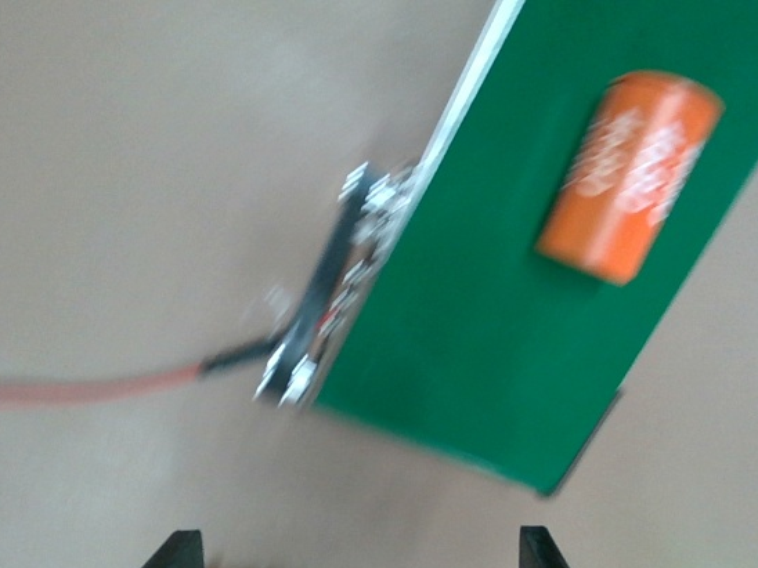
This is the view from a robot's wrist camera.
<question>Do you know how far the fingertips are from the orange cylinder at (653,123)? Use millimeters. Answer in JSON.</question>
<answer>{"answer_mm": 209}</answer>
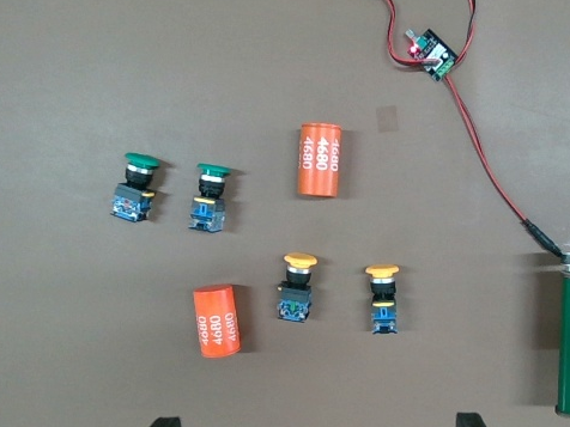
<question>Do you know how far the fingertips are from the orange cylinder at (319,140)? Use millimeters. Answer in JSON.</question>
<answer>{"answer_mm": 393}</answer>
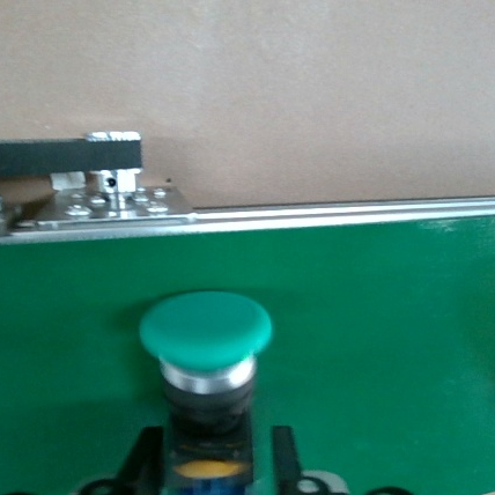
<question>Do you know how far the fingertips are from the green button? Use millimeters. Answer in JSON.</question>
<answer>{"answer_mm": 54}</answer>
